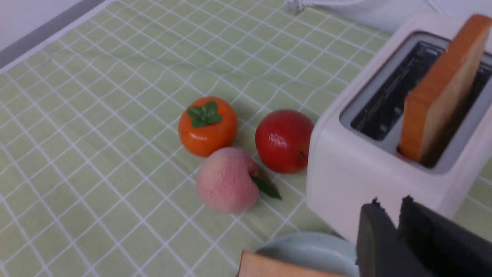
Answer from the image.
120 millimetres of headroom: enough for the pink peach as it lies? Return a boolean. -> True
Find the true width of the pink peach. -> 68 millimetres.
